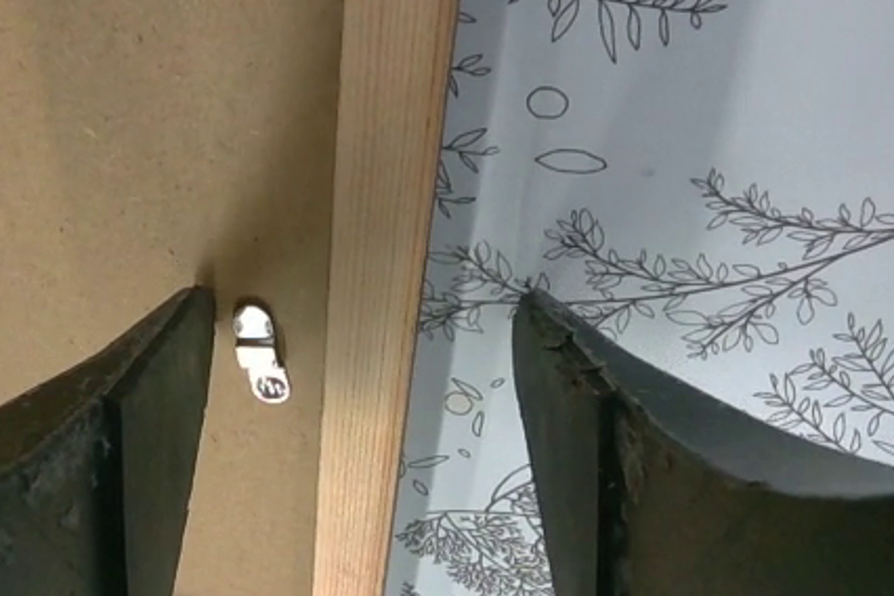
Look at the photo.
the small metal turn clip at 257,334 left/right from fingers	1.9 cm left
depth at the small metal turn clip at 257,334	15.4 cm
